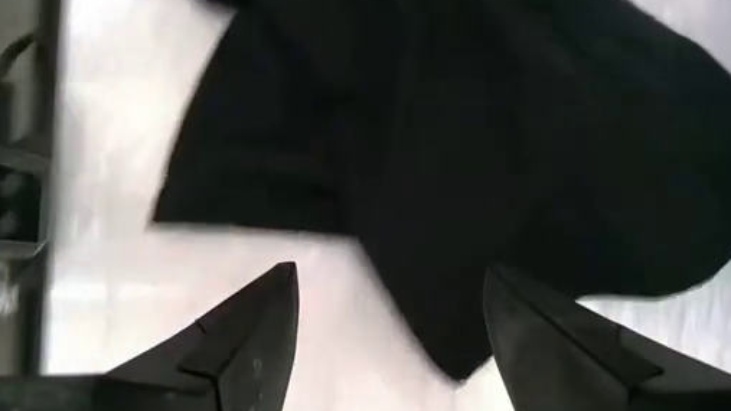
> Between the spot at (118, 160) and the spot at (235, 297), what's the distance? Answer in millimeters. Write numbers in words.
one hundred eighty-three millimetres
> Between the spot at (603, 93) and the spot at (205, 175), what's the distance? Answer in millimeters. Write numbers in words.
one hundred ninety-two millimetres
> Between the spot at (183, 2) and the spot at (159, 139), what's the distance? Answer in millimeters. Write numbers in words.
seventy-four millimetres
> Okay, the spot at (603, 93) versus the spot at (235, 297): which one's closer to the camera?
the spot at (235, 297)
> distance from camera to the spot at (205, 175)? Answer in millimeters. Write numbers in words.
two hundred twenty-one millimetres
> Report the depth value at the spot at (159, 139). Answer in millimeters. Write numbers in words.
two hundred thirty-one millimetres
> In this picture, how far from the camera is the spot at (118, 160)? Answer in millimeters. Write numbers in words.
two hundred thirty-one millimetres
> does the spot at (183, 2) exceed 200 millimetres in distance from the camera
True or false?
true
